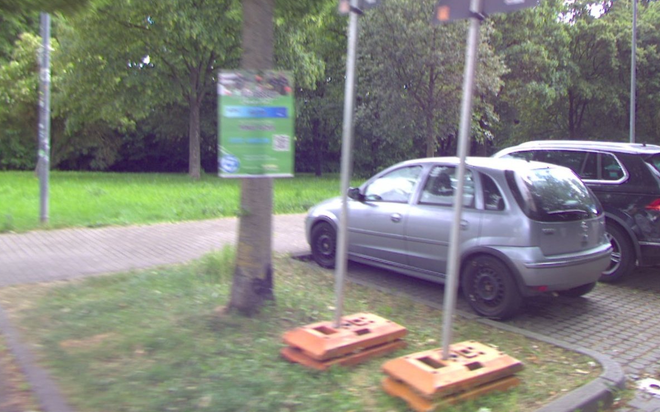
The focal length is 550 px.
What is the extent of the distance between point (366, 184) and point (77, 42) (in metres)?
19.2

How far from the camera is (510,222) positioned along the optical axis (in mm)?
4951

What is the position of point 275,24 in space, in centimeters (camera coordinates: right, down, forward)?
(-44, -144, 444)

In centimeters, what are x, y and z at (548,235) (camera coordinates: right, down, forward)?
(195, 25, 492)

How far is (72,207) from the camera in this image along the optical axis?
962cm

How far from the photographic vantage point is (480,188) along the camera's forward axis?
207 inches

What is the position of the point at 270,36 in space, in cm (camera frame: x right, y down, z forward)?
(-49, -133, 440)

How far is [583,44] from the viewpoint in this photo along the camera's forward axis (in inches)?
1259

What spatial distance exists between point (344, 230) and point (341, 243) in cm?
21

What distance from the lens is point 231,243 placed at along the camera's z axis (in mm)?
7769

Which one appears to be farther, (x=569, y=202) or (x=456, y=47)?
(x=456, y=47)

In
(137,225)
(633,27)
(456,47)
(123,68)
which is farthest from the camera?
(633,27)

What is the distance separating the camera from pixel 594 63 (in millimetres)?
33186

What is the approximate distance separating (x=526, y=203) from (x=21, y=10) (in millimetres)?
5849

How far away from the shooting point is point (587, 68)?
31.3 meters

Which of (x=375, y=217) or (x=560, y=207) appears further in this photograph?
(x=375, y=217)

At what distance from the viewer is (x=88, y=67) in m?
22.2

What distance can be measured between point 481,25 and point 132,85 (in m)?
21.1

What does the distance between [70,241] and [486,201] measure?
5.59 m

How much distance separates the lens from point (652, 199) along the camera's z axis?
6210 millimetres

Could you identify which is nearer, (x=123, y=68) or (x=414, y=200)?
(x=414, y=200)

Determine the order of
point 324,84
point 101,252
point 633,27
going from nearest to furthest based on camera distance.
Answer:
point 101,252
point 633,27
point 324,84

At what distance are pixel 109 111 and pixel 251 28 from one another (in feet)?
62.6
